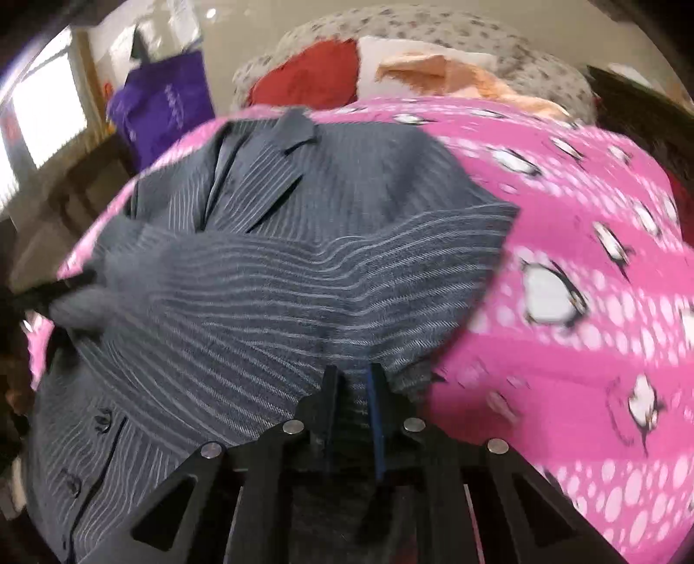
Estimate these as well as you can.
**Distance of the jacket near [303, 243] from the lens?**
Approximately 6.2 inches

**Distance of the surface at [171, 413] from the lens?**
Approximately 4.4 inches

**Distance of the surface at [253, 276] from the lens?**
Approximately 5.5 inches

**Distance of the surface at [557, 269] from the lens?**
Approximately 5.3 inches

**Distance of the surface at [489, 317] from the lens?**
Approximately 5.4 inches

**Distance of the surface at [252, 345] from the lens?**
Approximately 4.9 inches

